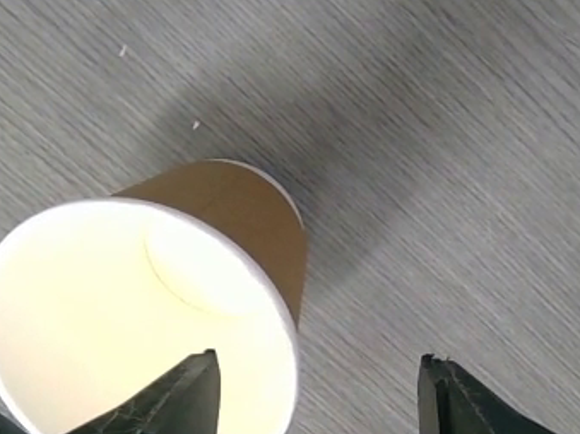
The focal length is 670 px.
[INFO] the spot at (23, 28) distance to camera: 24.7 centimetres
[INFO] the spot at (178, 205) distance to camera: 17.1 centimetres
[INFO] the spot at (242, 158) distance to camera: 24.8 centimetres
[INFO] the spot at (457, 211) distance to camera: 24.0 centimetres
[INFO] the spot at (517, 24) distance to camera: 21.6 centimetres
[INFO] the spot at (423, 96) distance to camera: 22.9 centimetres
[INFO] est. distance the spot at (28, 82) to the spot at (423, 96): 14.1 centimetres
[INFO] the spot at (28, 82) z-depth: 25.3 centimetres
